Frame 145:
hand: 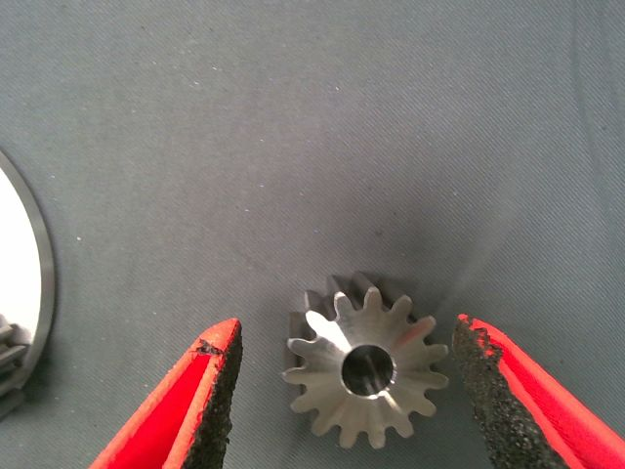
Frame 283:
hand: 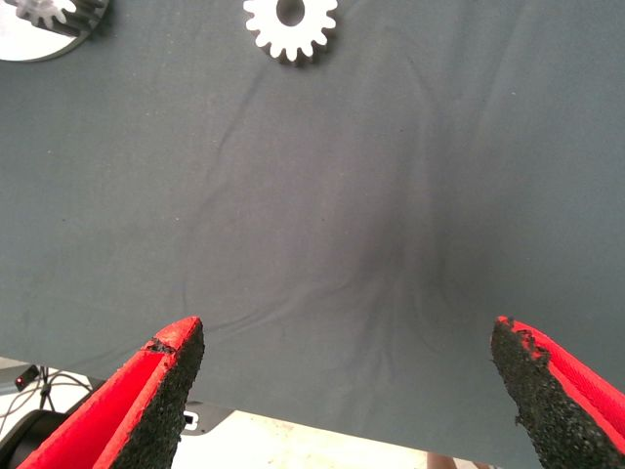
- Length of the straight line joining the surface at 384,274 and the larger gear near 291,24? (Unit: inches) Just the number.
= 6.9
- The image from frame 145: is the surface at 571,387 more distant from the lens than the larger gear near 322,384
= yes
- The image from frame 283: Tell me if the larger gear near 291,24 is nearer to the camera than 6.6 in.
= no
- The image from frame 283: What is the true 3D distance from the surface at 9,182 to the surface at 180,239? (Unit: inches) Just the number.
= 4.9
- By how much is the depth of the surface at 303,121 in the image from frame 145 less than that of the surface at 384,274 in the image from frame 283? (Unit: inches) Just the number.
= 5.5
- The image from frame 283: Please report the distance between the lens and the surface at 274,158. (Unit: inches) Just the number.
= 10.0
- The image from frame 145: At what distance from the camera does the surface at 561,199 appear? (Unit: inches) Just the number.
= 5.7
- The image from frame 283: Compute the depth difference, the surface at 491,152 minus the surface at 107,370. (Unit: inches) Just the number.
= -1.9
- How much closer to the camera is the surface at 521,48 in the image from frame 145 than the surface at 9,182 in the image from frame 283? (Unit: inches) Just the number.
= 4.7
